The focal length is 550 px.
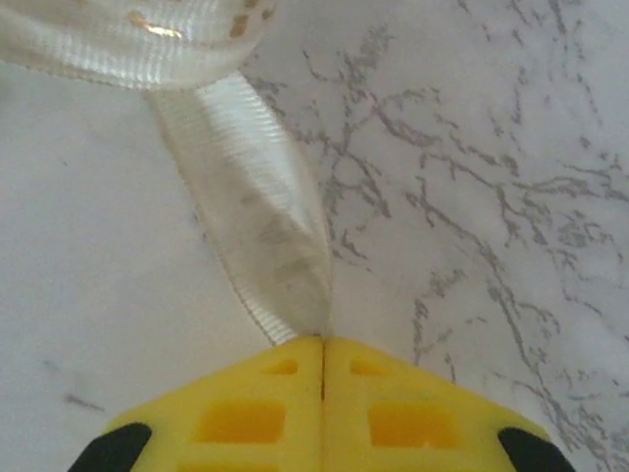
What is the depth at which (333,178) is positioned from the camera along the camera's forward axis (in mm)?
90

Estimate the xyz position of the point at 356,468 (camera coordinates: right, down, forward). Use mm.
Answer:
(4, 24, 58)

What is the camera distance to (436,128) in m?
0.090

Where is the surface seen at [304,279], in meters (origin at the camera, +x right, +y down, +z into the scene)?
(-0.002, 0.007, 0.092)

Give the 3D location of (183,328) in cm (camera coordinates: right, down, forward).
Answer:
(-2.2, 1.5, 9.2)

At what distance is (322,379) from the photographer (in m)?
0.077

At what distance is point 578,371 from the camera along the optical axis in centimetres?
9.9

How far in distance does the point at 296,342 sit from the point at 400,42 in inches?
2.03

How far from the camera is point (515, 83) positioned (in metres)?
0.090

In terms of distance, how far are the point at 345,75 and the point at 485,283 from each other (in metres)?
0.043

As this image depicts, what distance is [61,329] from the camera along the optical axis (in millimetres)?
91

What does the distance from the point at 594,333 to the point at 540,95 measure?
44mm

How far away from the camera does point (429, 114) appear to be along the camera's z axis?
0.089 meters

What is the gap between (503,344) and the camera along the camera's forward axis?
0.097 meters

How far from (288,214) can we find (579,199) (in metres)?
0.051

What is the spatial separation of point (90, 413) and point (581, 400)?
3.41 inches

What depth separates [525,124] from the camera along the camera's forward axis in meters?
0.091

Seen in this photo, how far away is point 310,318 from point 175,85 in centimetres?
4.4
